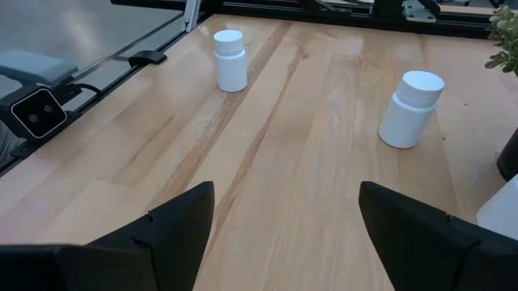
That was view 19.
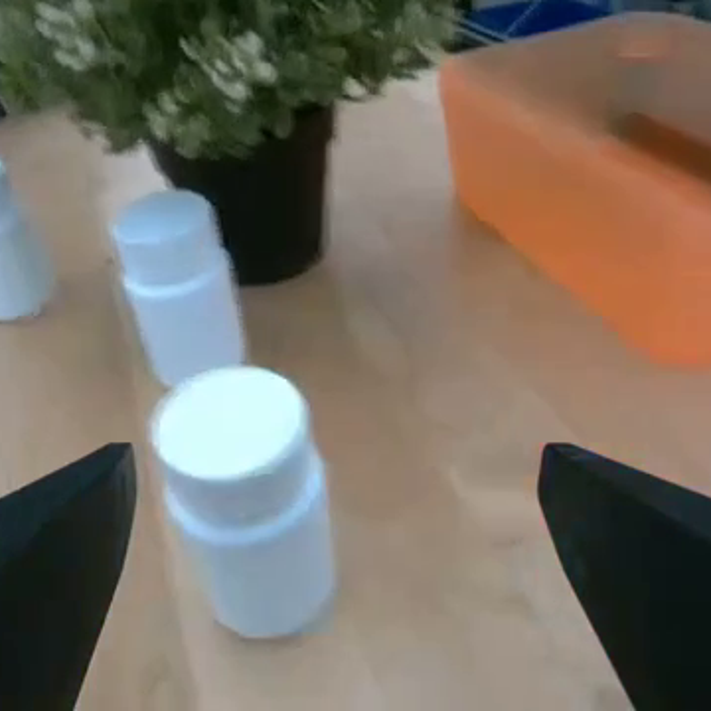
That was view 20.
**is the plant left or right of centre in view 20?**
left

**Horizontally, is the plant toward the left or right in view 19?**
right

